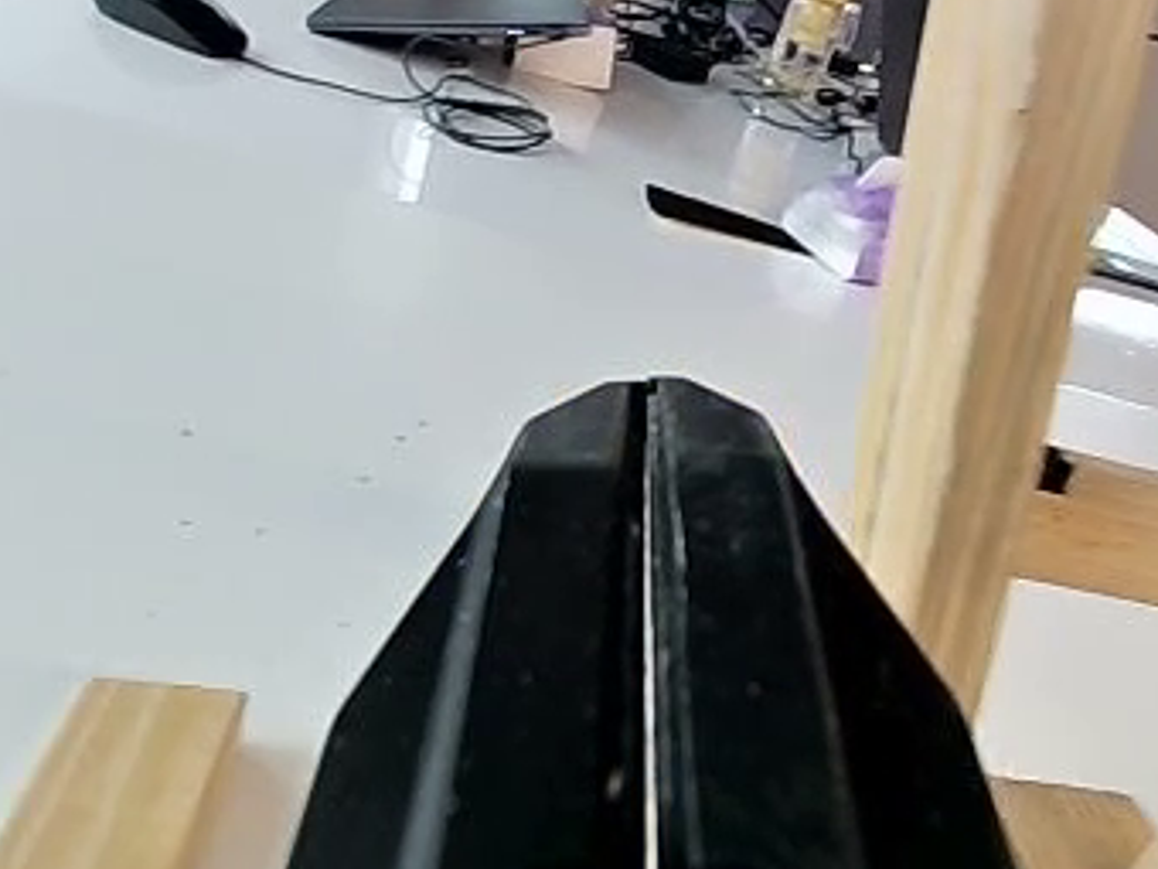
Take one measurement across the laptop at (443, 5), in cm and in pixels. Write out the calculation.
True span: about 23.6 cm
Endpoints: (321, 9), (583, 1)
Apparent span = sqrt((583 - 321)^2 + (9 - 1)^2) = 262 px
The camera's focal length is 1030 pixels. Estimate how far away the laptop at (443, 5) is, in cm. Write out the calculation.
Distance = focal length * true span / apparent span = 1030 * 23.6 / 262 = 92.8 cm
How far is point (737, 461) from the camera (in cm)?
8.0
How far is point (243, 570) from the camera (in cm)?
29.1
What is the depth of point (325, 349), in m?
0.411
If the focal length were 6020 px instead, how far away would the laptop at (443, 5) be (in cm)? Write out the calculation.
Distance = focal length * true span / apparent span = 6020 * 23.6 / 262 = 542.3 cm
